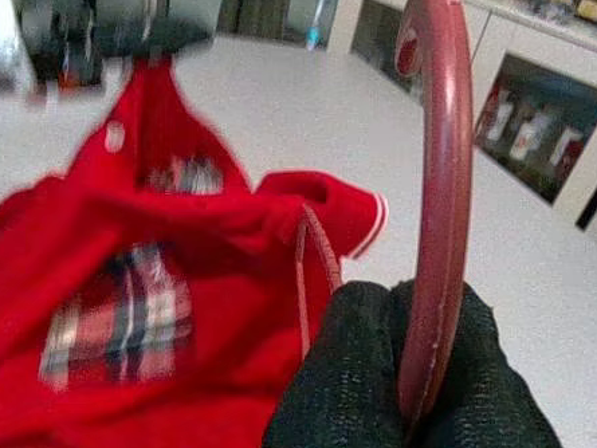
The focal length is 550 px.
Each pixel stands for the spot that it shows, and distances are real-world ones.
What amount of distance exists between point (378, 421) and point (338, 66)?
1.105m

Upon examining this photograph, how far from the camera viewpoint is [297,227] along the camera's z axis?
0.314 metres

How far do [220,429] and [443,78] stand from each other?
1.021 ft

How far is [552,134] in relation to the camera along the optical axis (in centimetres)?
118.0

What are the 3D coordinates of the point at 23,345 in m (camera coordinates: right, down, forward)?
(-0.171, 0.076, 0.350)

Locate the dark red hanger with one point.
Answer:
(438, 185)

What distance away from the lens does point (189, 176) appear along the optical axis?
0.435 m

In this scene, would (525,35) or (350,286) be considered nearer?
(350,286)

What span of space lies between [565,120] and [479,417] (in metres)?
1.260

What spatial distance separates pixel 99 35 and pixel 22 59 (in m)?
0.047

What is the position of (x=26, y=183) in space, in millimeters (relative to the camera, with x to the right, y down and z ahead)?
(-252, -37, 527)

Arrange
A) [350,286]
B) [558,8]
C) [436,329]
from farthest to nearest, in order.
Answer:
1. [558,8]
2. [350,286]
3. [436,329]

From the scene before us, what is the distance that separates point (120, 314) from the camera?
0.369 meters

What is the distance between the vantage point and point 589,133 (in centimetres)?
111.1

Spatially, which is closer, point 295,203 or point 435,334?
point 435,334

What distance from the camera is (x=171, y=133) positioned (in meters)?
0.419

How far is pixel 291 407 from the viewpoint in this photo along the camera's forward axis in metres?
0.063

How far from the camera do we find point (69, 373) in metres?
0.346
